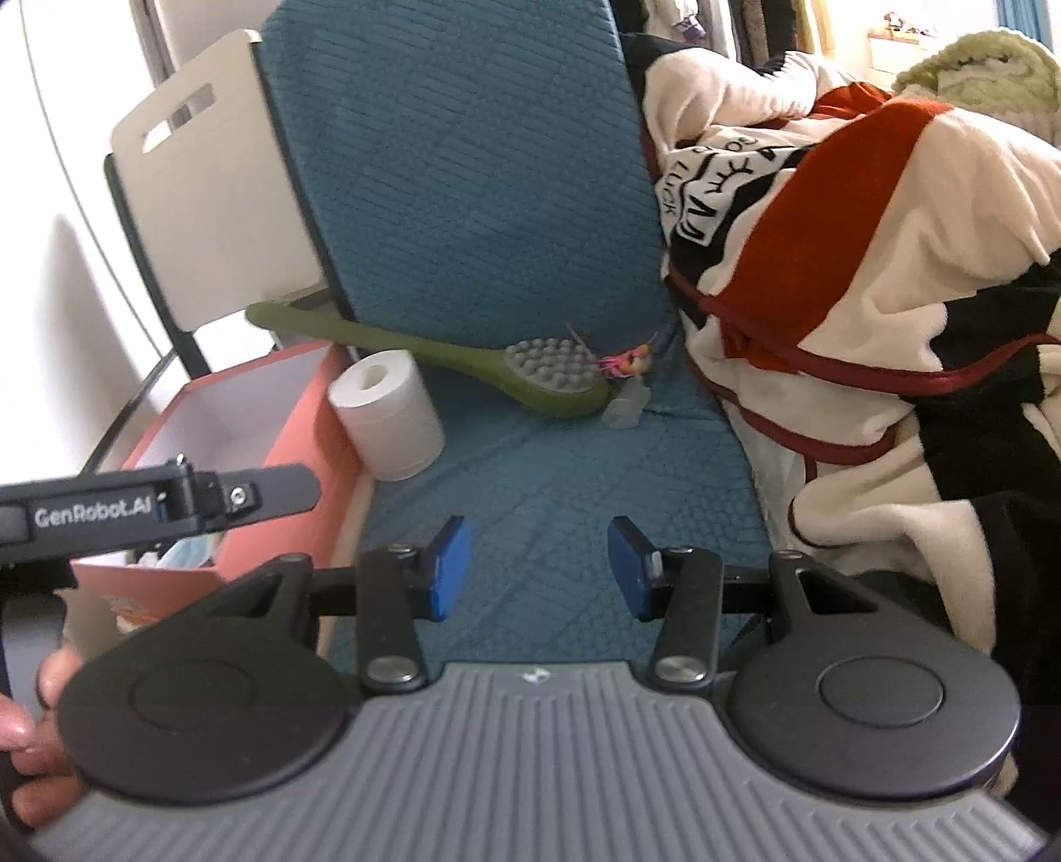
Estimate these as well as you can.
In this photo, of the box located at (263,411) and the roll, the one closer to the camera is the roll.
